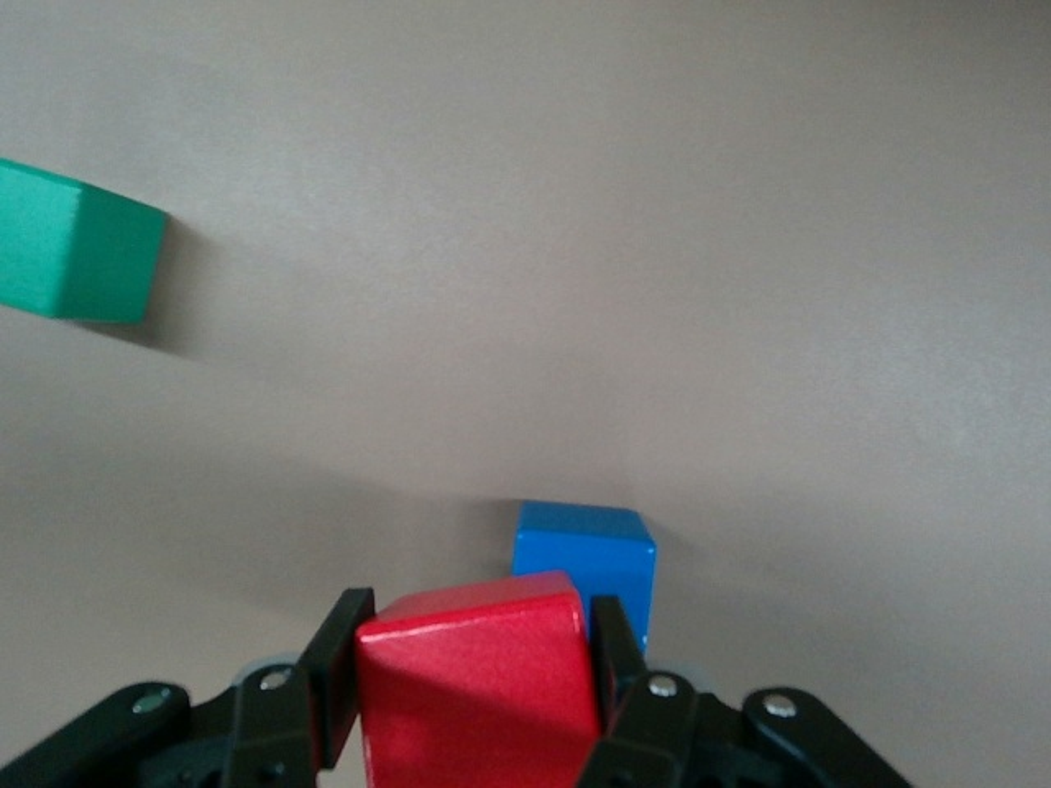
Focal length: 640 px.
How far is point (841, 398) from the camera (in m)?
0.260
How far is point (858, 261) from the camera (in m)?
0.256
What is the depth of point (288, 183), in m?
0.261
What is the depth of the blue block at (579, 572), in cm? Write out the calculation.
Real span: about 4.9 cm
Opposite edges: (512, 564), (652, 582)
Span in pixels = sqrt((652 - 512)^2 + (582 - 564)^2) = 141 px
Distance = focal length * real span / span in pixels = 640 * 4.9 / 141 = 22.2 cm
